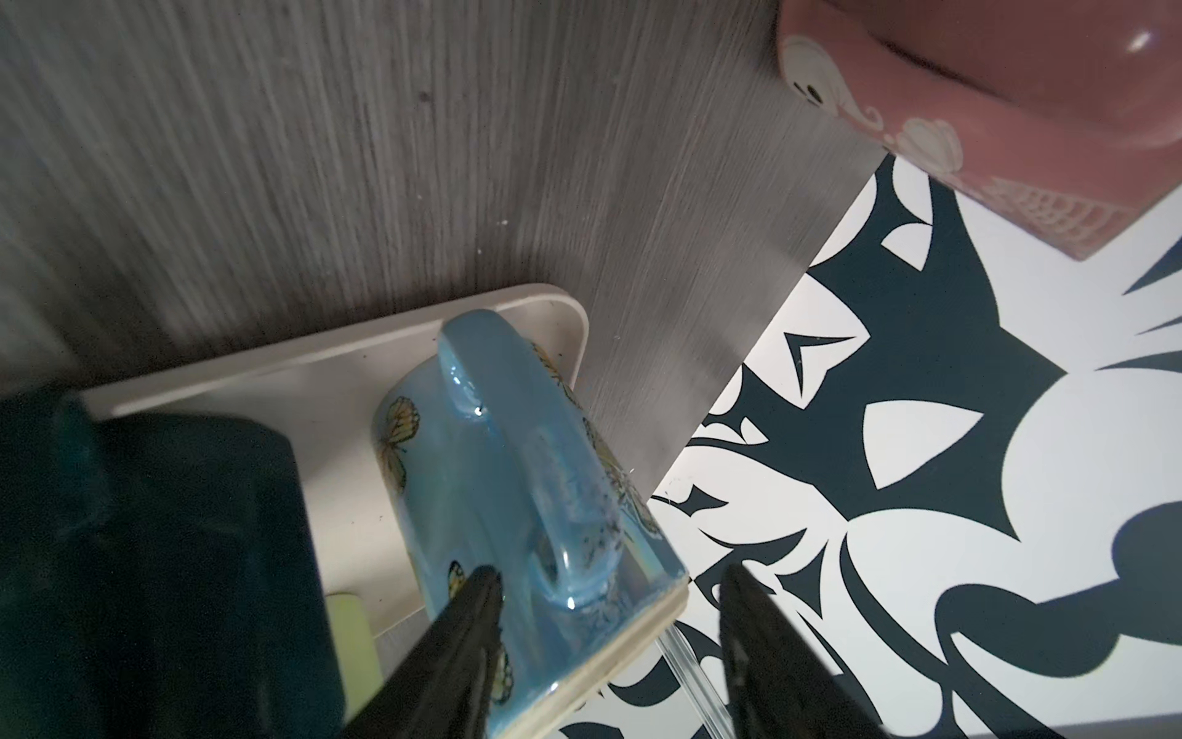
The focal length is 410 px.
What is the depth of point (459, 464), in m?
0.136
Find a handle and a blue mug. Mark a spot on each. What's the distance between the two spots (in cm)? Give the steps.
Handle: at (502, 391), depth ≈ 10.7 cm
Blue mug: at (585, 540), depth ≈ 9.7 cm
Gap across the image ≈ 3.9 cm
Depth gap = 10.7 - 9.7 = 1.0 cm
Distance = √(gap across the image² + depth gap²) = √(3.9² + 1.0²) = 4.0 cm
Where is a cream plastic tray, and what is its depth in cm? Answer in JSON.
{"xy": [309, 386], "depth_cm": 13.7}
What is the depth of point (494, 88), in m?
0.110
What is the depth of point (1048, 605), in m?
0.329
